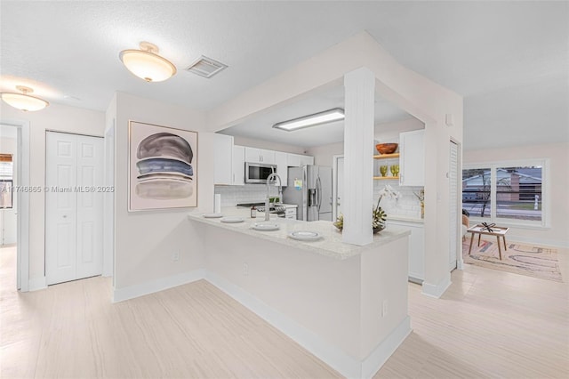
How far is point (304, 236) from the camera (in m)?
1.918
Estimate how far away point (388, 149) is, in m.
4.023
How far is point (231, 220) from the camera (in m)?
2.758
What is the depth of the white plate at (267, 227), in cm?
232.6
